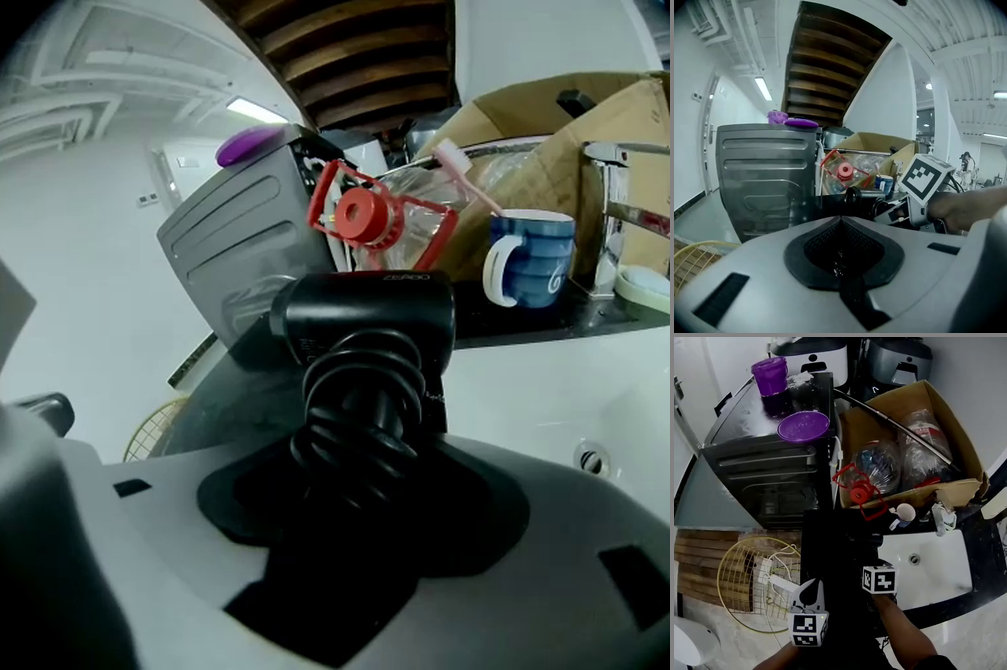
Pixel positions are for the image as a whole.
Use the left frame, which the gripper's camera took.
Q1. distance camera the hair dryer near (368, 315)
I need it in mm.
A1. Around 109mm.

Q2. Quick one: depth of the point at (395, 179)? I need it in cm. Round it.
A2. Around 25cm.

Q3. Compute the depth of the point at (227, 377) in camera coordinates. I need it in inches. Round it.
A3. Around 9in.

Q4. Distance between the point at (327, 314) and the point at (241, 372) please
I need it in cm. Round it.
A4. Around 17cm.

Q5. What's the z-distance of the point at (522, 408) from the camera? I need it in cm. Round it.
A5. Around 9cm.

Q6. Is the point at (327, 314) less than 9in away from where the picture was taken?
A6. Yep.

